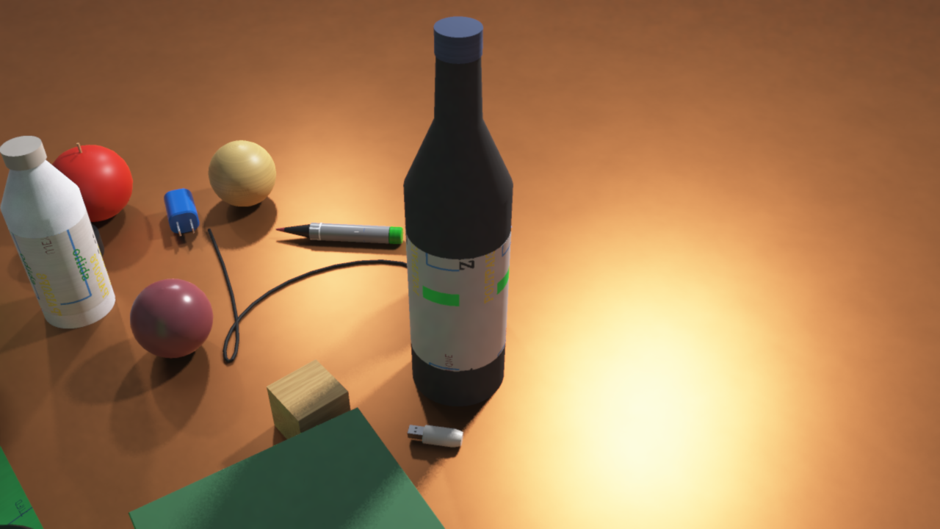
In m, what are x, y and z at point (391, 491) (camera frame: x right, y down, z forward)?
(-0.052, 0.151, 0.579)

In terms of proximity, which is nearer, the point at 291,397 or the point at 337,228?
the point at 291,397

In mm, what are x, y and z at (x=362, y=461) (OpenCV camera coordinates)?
(-74, 135, 598)

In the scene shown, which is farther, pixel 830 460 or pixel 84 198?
pixel 84 198

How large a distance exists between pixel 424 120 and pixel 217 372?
440mm

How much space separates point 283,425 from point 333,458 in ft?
0.235

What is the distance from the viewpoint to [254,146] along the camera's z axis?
0.868 metres

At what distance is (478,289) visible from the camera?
616 millimetres

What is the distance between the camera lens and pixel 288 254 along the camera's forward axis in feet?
2.743

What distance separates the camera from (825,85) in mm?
1111

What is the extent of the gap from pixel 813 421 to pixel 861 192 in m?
0.349

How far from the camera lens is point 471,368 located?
2.179 ft

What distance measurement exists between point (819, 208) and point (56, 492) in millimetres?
750

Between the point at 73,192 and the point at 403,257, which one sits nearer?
the point at 73,192

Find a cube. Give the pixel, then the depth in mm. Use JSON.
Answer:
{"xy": [306, 399], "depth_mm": 637}

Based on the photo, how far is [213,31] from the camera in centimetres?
121.8

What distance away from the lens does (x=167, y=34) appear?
1.209 meters

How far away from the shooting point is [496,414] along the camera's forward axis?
684mm
